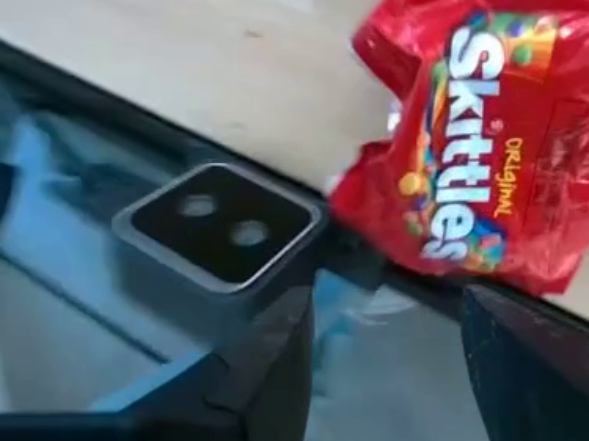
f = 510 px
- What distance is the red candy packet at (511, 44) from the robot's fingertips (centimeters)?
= 6.2
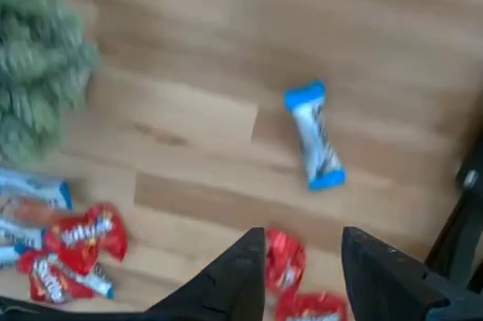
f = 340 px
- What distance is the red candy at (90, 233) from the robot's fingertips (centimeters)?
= 31.3
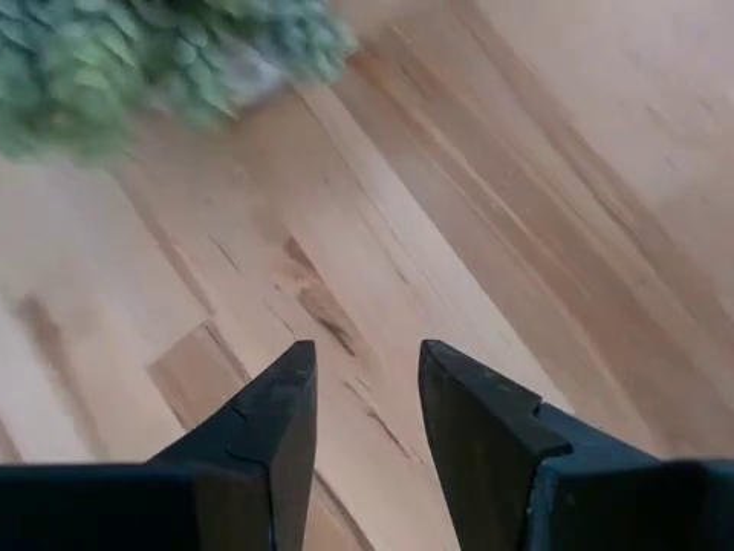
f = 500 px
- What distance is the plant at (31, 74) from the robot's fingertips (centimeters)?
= 9.0
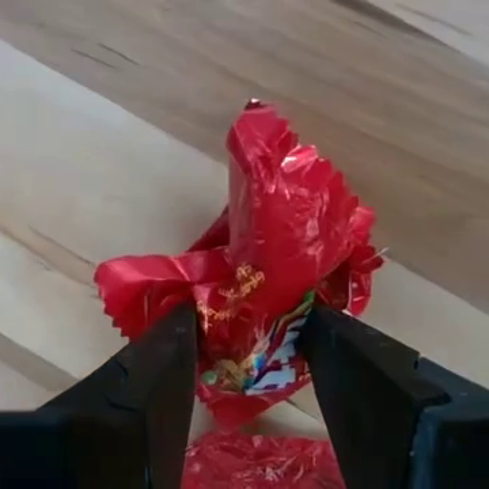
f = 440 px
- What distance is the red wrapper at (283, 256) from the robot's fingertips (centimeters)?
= 2.6
